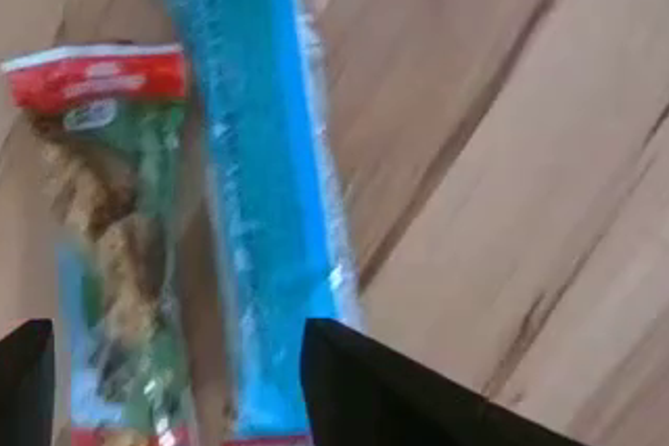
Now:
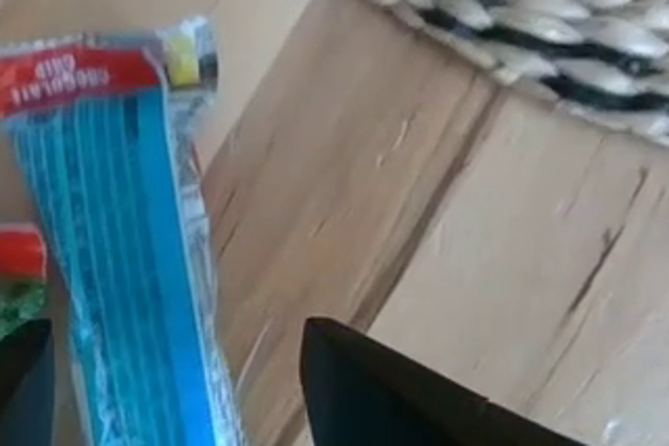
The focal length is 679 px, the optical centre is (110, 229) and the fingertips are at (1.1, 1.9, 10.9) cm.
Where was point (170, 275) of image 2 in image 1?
[290, 88]
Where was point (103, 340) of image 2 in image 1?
[233, 138]
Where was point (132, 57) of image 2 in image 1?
out of view
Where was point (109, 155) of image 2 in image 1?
out of view
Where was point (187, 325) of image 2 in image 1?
[303, 130]
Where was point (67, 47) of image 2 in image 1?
out of view
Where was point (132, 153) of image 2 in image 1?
out of view
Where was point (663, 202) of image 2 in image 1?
out of view
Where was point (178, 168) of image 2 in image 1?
out of view
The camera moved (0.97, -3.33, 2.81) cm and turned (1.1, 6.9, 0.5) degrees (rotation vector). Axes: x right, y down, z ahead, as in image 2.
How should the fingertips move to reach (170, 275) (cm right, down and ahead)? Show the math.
Match in image 1: (290, 88)
Lens distortion: small
With the camera's turn undone = (290, 88) rotated by (-1.1, -6.9, -0.5) degrees = (203, 104)
Disparity in y = 104 - 275 = -171 px
Pixels from centre = 104 - 229 = -125 px
Depth = (focal length * move down - pixels from centre * move ahead) / disparity = (679 * (-3.33) - (-125) * 2.81) / (-171) = (-2261.07 - (-351.25)) / (-171) = -1909.82 / (-171) = 11.2 cm
Right of the camera = (x - centre x) * depth / focal length = (170 - 110) * 11.2 / 679 = 1.0 cm
Down from the camera = (y - centre y) * depth / focal length = (275 - 229) * 11.2 / 679 = 0.8 cm
Offset = (right, down, depth) - fingertips = (1.0, 0.8, 11.2) - (1.1, 1.9, 10.9) = (-0.1, -1.1, 0.3) cm
Would closing now pinch that exact spot? maybe
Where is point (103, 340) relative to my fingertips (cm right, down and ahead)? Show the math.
Match in image 1: (233, 138)
Lens distortion: small
With the camera's turn undone = (233, 138) rotated by (-1.1, -6.9, -0.5) degrees = (149, 152)
Disparity in y = 152 - 340 = -188 px
Pixels from centre = 152 - 229 = -77 px
Depth = (focal length * move down - pixels from centre * move ahead) / disparity = (679 * (-3.33) - (-77) * 2.81) / (-188) = (-2261.07 - (-216.37)) / (-188) = -2044.7 / (-188) = 10.9 cm
Right of the camera = (x - centre x) * depth / focal length = (103 - 110) * 10.9 / 679 = -0.1 cm
Down from the camera = (y - centre y) * depth / focal length = (340 - 229) * 10.9 / 679 = 1.8 cm
Offset = (right, down, depth) - fingertips = (-0.1, 1.8, 10.9) - (1.1, 1.9, 10.9) = (-1.2, -0.1, 0.0) cm
Would closing now pinch that exact spot? yes
